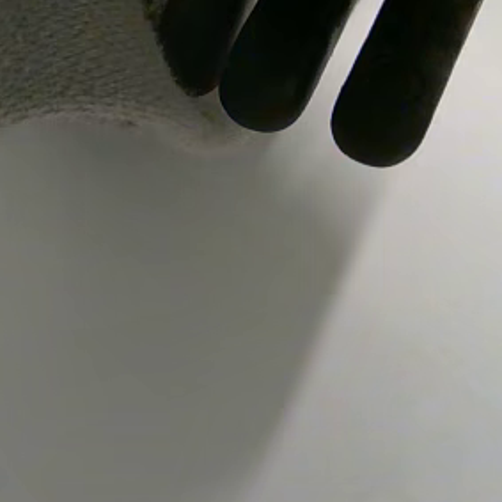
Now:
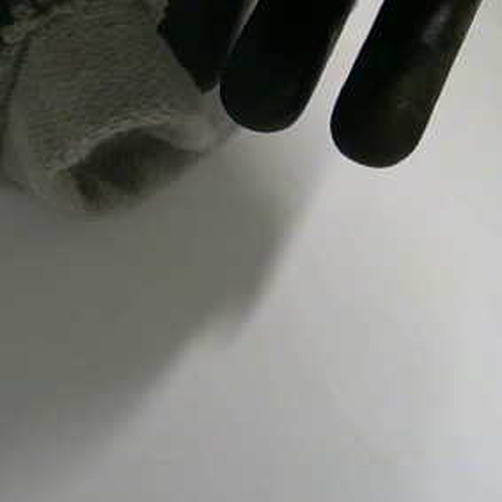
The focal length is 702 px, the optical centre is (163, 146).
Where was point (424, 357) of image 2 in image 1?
out of view
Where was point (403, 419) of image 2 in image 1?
out of view
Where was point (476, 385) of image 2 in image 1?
out of view
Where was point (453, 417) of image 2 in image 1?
out of view
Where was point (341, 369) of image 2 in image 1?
out of view
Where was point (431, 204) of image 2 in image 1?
out of view
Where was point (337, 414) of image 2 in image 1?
out of view
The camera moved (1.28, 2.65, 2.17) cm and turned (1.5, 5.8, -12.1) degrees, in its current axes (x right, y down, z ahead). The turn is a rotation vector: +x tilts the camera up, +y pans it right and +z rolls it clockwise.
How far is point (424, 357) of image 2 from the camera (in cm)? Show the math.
In image 1: out of view, so can't triangulate
Depth by eye ≈ 17.9 cm
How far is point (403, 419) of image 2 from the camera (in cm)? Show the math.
In image 1: out of view, so can't triangulate
Depth by eye ≈ 16.1 cm
